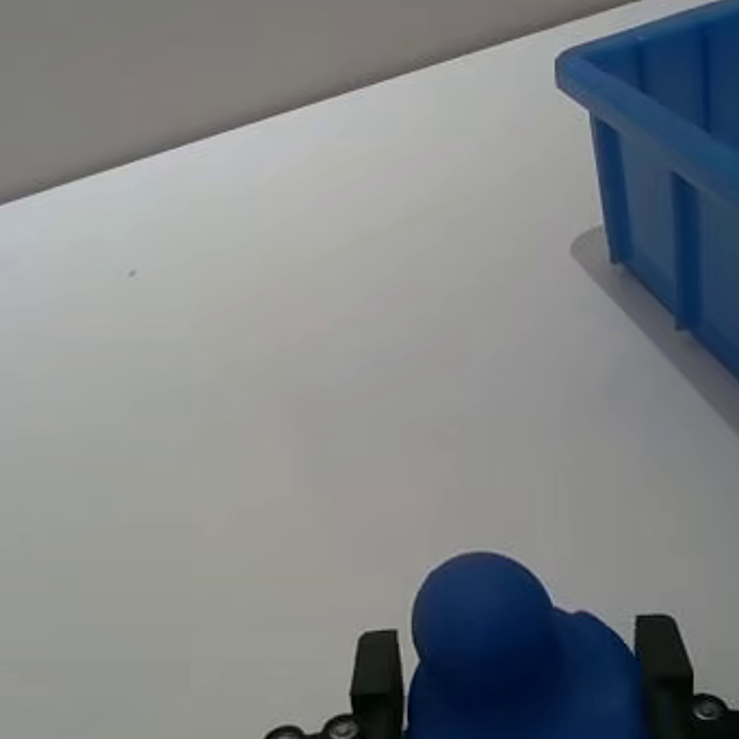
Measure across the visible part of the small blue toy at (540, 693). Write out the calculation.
True size ~ 4.2 cm
Edge pixels: (411, 697), (641, 690)
Apparent size = sqrt((641 - 411)**2 + (697 - 690)**2) = 230 px
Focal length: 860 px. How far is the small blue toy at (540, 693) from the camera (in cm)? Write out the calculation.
Distance from the camera = focal length * true size / apparent size = 860 * 4.2 / 230 = 15.7 cm
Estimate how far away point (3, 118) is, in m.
0.437
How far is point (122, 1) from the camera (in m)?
0.430
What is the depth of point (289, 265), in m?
0.328
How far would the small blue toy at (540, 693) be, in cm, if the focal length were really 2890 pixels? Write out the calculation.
Distance from the camera = focal length * true size / apparent size = 2890 * 4.2 / 230 = 52.8 cm
